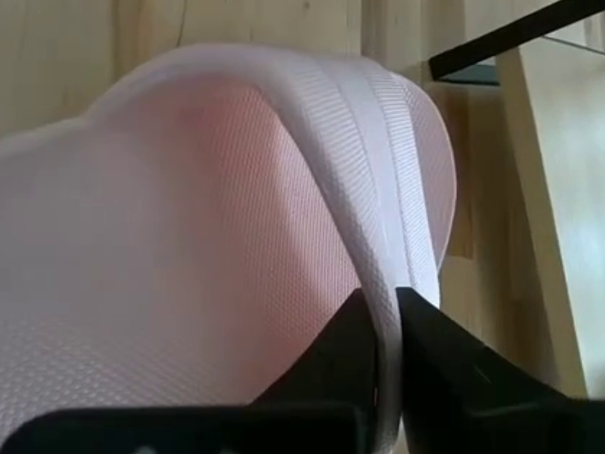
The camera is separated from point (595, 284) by 23.8 cm.
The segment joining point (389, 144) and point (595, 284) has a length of 19.2 cm.
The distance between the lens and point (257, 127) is 13.6 cm.
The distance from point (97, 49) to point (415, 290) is 10.0 cm.
